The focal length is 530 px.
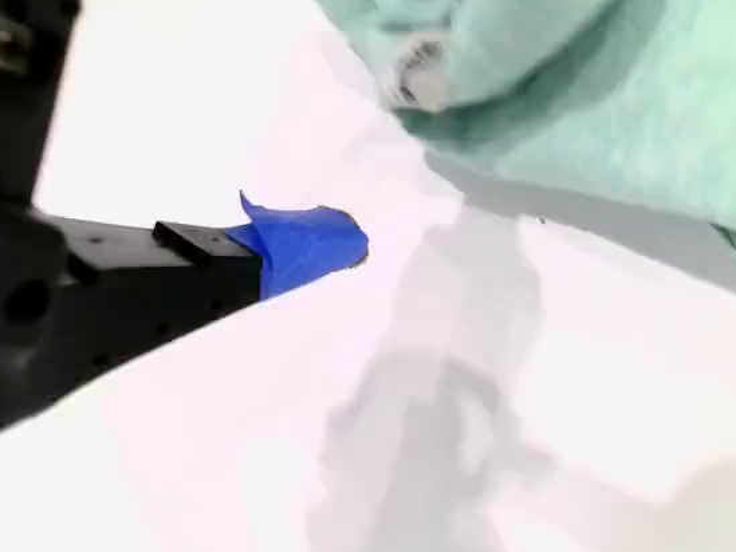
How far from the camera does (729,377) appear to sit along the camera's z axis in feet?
0.365

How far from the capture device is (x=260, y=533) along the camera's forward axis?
176mm

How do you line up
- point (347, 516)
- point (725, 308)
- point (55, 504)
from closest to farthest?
point (725, 308)
point (347, 516)
point (55, 504)

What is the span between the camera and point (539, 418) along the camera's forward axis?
5.18 inches

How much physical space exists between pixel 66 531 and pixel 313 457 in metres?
0.139

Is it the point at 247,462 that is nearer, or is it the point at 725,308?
the point at 725,308

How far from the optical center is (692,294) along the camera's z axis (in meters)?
0.117

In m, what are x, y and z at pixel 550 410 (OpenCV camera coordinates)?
(0.045, 0.034, 0.130)

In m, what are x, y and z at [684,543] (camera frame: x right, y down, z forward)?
(0.068, 0.058, 0.112)

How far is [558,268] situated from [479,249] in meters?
0.022

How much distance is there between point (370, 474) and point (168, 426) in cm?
9.2

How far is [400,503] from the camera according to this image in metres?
0.149

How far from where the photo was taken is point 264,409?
0.179 m

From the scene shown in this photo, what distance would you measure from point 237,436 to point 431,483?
7.4cm

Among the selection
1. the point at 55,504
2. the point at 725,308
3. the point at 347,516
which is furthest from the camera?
the point at 55,504

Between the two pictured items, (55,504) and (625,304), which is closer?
(625,304)

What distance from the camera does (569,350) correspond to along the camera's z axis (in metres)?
0.130

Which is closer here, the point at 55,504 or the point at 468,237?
the point at 468,237

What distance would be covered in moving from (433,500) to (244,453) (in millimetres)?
71

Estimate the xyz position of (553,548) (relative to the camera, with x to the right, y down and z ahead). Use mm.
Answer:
(45, 67, 127)

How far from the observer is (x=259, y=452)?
0.179 meters

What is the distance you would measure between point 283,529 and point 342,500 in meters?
0.028

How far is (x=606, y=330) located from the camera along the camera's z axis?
12.6cm
